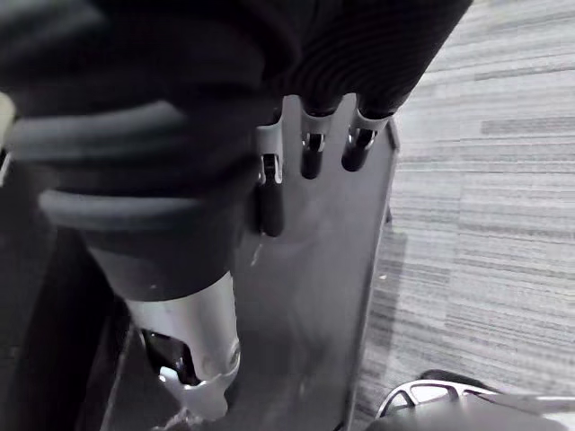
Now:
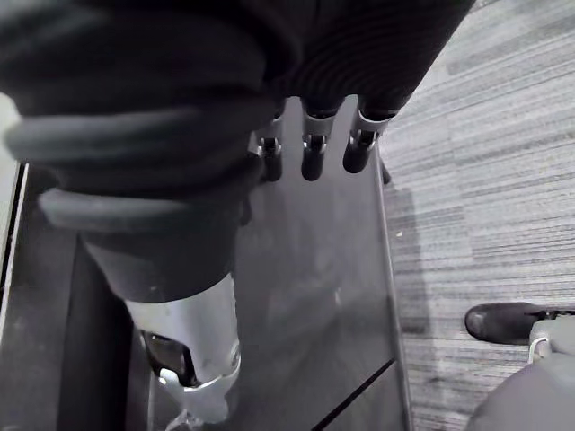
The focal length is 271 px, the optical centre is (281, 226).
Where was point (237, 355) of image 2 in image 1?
on the gripper
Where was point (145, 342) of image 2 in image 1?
on the gripper
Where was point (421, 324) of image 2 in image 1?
[378, 370]
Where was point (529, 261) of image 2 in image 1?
[495, 344]
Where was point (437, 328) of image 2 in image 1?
[391, 378]
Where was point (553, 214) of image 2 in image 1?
[533, 307]
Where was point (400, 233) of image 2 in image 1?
[384, 276]
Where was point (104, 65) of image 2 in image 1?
on the gripper
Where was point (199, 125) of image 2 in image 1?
on the gripper
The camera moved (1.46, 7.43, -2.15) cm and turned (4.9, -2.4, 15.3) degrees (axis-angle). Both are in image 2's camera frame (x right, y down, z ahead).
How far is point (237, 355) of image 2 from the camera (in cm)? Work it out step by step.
Same point in image 1: it moves with the camera, so can't triangulate
Depth by eye ≈ 8.4 cm
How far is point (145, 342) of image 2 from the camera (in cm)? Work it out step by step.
Same point in image 1: it moves with the camera, so can't triangulate
Depth by eye ≈ 6.8 cm
